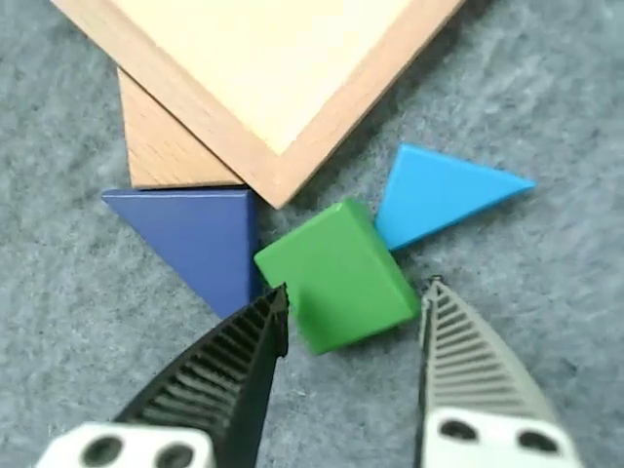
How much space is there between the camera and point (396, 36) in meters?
0.11

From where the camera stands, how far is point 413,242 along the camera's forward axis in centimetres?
11.8

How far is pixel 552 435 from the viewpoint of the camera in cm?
7.1

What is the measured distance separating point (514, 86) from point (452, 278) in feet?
0.17

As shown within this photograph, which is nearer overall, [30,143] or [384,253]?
[384,253]

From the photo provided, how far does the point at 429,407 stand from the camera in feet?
0.26

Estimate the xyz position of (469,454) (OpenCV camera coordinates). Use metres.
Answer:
(0.024, 0.034, 0.068)

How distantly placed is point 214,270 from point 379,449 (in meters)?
0.08

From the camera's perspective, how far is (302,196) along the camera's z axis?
129 millimetres

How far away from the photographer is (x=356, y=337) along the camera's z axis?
11.9 centimetres

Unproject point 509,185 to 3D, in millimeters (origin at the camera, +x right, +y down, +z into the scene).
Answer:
(48, -12, 108)

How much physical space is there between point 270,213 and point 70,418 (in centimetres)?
11.0

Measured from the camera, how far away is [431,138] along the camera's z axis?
0.389 feet

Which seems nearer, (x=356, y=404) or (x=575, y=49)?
(x=575, y=49)

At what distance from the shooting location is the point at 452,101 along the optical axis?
0.12m

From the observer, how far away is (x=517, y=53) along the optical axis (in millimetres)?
110

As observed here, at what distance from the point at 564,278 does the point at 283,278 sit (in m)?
0.07

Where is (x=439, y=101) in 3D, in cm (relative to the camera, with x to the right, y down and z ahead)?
(3.4, -3.5, 11.6)

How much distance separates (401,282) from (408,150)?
3.3 cm

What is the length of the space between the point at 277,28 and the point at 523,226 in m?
0.09

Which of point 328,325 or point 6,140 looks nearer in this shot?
point 328,325
